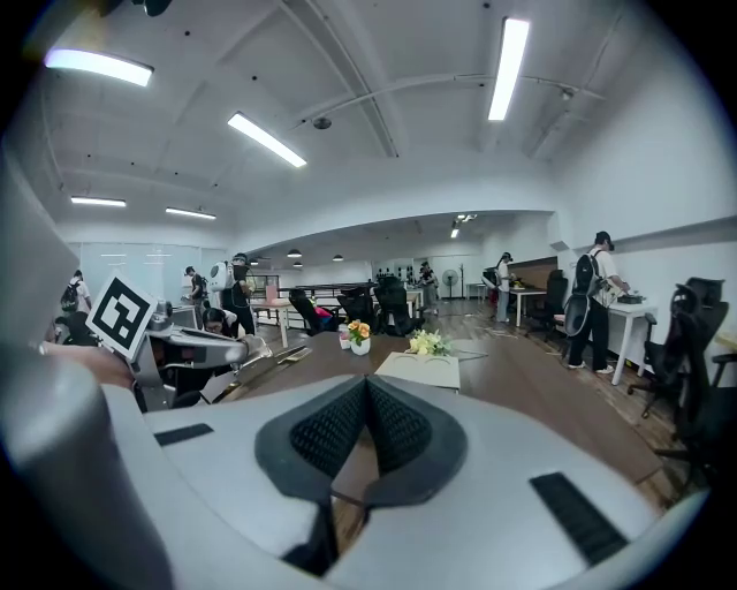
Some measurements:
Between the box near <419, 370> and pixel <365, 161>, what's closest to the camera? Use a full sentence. Out of the box near <419, 370> and pixel <365, 161>, closest to the camera is the box near <419, 370>.
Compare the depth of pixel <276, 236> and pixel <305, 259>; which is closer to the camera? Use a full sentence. Of the two, pixel <276, 236> and pixel <305, 259>, the one nearest the camera is pixel <276, 236>.
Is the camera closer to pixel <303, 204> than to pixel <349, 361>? nope
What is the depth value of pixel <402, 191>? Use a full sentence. As far as I can tell, pixel <402, 191> is 2.76m from the camera.
